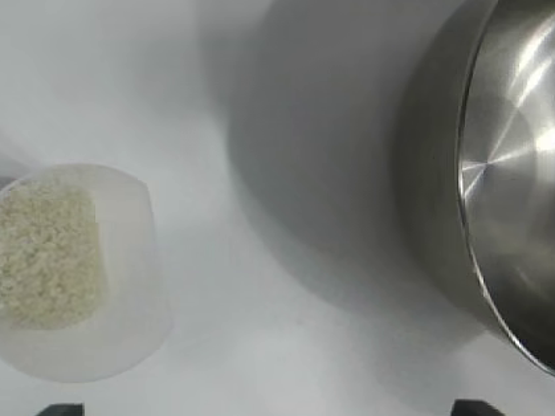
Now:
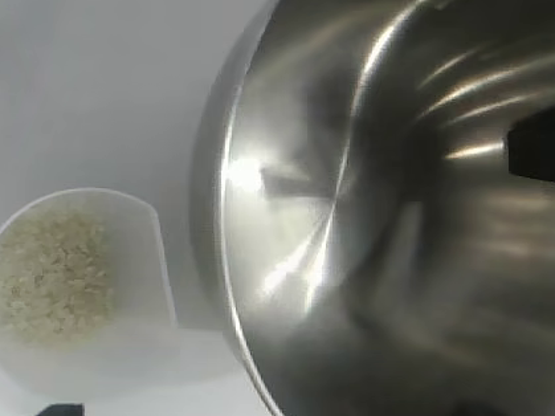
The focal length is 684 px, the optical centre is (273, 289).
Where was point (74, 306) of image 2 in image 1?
[66, 285]
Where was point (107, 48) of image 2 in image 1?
[97, 22]
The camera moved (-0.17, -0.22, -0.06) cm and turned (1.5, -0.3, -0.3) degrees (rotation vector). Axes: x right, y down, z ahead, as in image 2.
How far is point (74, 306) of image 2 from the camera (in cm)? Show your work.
In image 1: (66, 285)
Lens distortion: small
With the camera's turn undone = (66, 285) rotated by (-1.5, 0.3, 0.3) degrees = (70, 302)
Parallax in x = 70 - 74 = -4 px, too small to triangulate
Estimated depth ≈ 30.5 cm
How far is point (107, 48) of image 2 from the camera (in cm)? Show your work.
In image 1: (97, 22)
Lens distortion: small
With the camera's turn undone = (97, 22) rotated by (-1.5, 0.3, 0.3) degrees = (104, 42)
Parallax in y = 42 - 48 = -6 px, too small to triangulate
Estimated depth ≈ 30.4 cm
